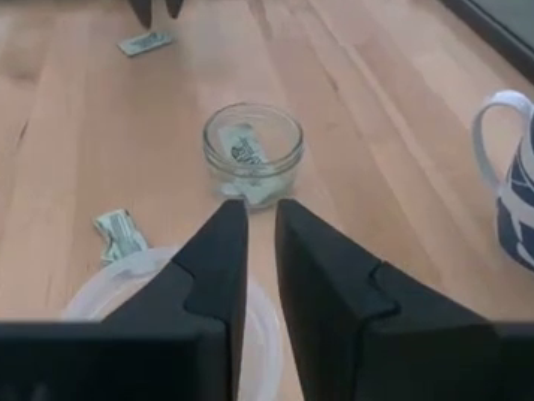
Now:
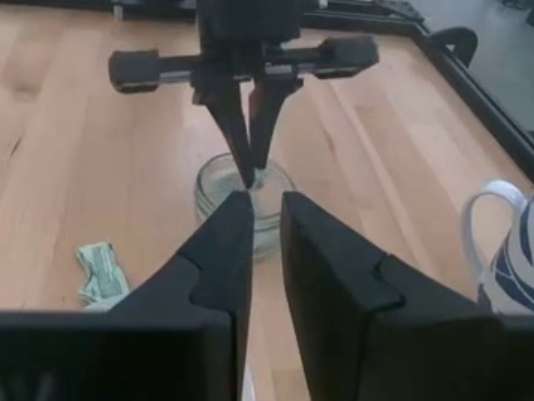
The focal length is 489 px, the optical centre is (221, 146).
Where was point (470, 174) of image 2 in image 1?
[477, 92]
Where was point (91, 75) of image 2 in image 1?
[87, 54]
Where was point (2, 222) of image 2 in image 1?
[19, 204]
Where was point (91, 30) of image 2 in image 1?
[82, 11]
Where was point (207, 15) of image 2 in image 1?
moved
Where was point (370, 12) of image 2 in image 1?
out of view
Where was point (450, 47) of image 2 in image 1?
out of view
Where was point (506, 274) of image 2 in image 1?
[521, 182]
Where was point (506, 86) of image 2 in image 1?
[516, 11]
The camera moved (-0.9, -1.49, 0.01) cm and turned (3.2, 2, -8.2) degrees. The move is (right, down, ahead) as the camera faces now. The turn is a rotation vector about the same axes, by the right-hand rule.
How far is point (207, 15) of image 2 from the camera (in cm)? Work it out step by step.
Same point in image 1: it moved, so can't triangulate
Depth ≈ 32.2 cm
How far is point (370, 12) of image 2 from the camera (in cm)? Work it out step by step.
Same point in image 1: out of view, so can't triangulate
Depth ≈ 73.1 cm
